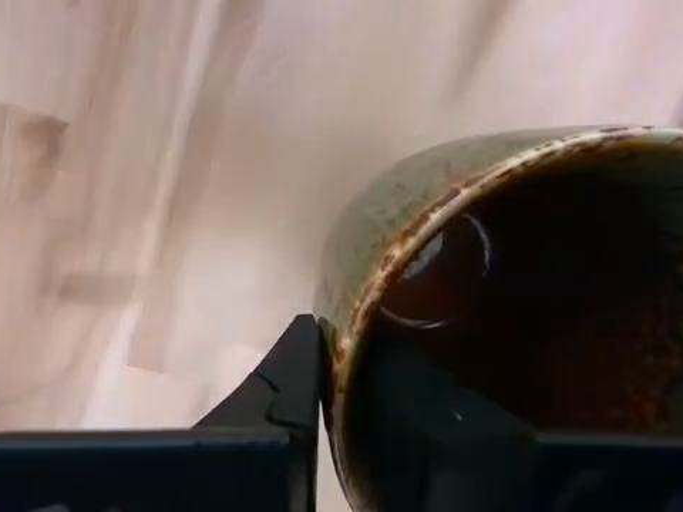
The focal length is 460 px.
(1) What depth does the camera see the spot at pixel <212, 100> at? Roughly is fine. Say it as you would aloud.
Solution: Twenty centimetres
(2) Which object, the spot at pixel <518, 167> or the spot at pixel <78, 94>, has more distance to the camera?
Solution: The spot at pixel <78, 94>
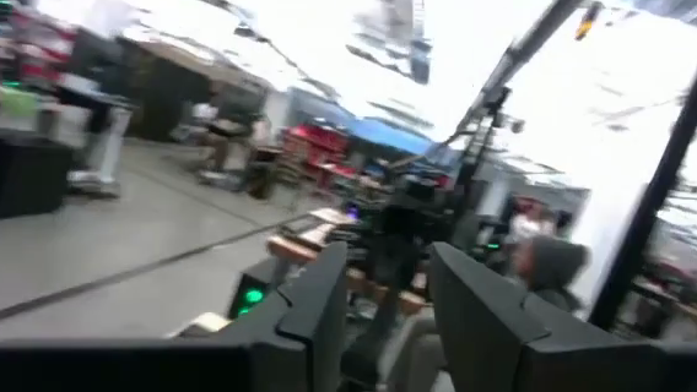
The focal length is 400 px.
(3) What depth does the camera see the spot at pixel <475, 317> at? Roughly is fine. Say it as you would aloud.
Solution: Seven centimetres
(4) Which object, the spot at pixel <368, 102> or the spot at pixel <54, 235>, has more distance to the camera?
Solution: The spot at pixel <368, 102>
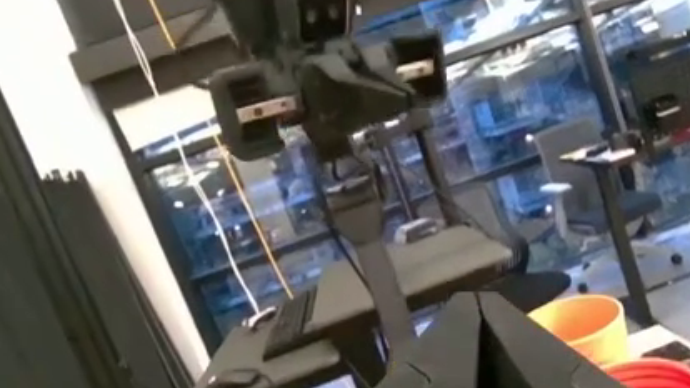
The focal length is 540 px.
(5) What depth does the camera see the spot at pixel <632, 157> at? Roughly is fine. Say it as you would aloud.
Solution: Two hundred fifteen centimetres
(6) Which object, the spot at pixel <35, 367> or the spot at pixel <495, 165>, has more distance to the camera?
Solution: The spot at pixel <495, 165>
